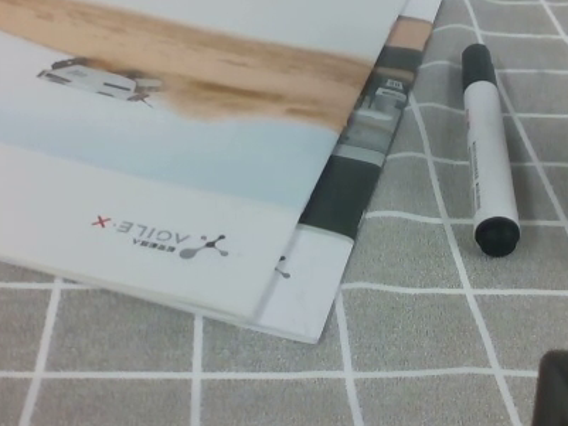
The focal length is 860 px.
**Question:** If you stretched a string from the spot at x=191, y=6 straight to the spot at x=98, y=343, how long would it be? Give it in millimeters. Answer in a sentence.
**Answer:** A string stretched from the spot at x=191, y=6 to the spot at x=98, y=343 would measure 227 mm.

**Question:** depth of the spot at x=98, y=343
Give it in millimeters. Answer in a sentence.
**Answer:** Along the camera's viewing axis, the spot at x=98, y=343 is 275 mm out.

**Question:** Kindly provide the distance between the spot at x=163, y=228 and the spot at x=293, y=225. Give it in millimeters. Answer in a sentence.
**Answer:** The real-world distance between the spot at x=163, y=228 and the spot at x=293, y=225 is approximately 47 mm.

